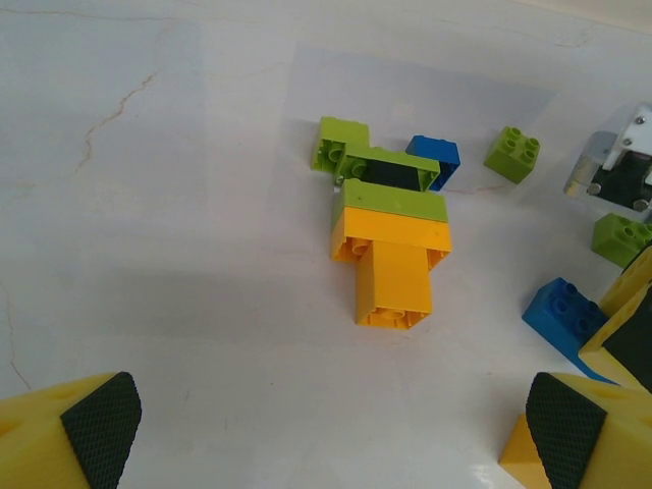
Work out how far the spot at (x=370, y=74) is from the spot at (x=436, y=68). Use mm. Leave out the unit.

70

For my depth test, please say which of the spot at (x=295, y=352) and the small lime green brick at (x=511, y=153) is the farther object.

small lime green brick at (x=511, y=153)

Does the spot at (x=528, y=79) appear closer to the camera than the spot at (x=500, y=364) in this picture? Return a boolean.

False

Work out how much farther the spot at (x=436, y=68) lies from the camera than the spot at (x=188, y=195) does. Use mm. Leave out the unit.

121

